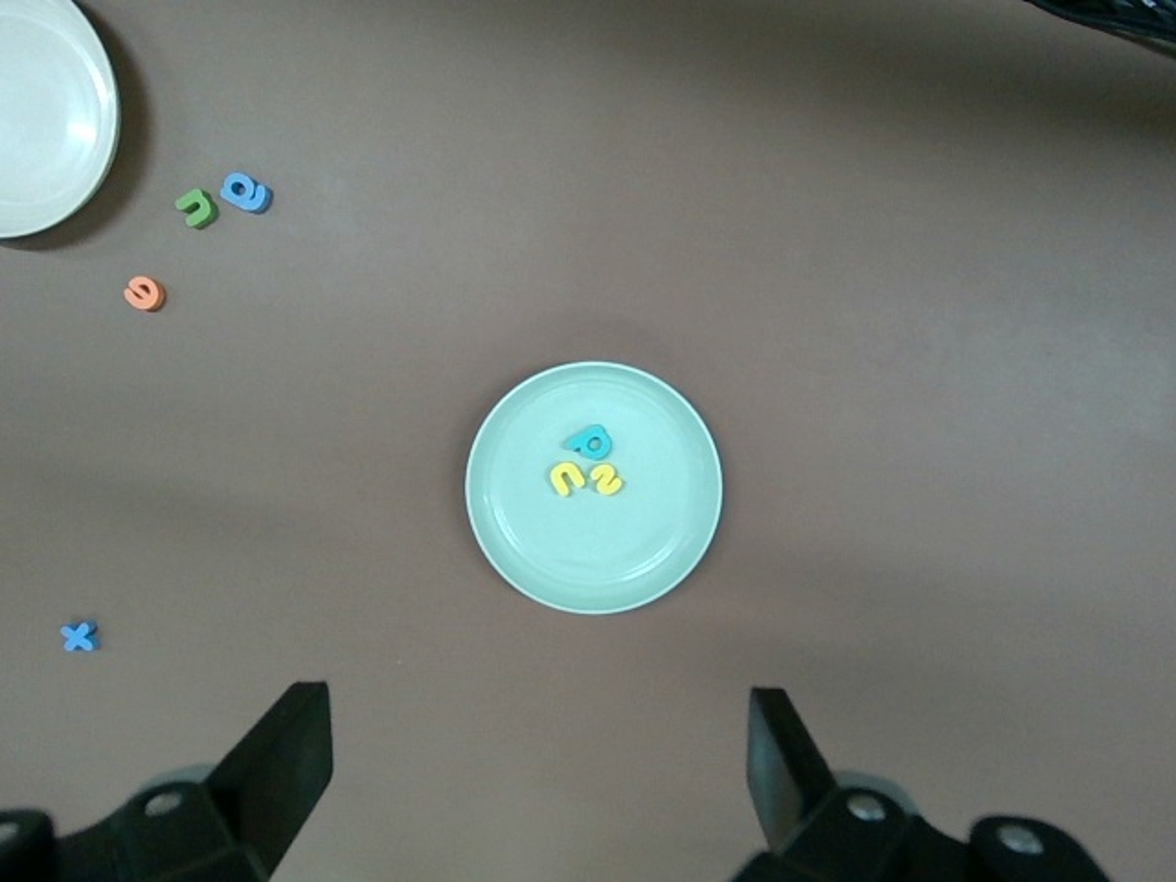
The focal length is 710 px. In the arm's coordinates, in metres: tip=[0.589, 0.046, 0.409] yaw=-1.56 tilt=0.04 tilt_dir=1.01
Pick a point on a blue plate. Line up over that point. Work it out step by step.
Blue plate: pixel (594, 550)
Going straight down, the gripper lands at: (589, 470)
Gap right in the image ≈ 0.002 m
Gap up in the image ≈ -0.066 m
Image right, in the arm's axes = (cos(yaw), sin(yaw)) = (cos(-1.56), sin(-1.56)) = (0.011, -1.000)
Image up, in the arm's axes = (-sin(yaw), cos(yaw)) = (1.000, 0.011)
Move = gap right × image right + gap up × image up = 0.002 × (0.011, -1.000) + (-0.066) × (1.000, 0.011) = (-0.066, -0.003) m
Target = tip + move = (0.589, 0.046) + (-0.066, -0.003) = (0.523, 0.043) m
Distance to move = √((-0.066)² + (-0.003)²) = 0.066 m
Lined up to begin with (within 0.02 m)? 0.066 ≥ 0.02, so no
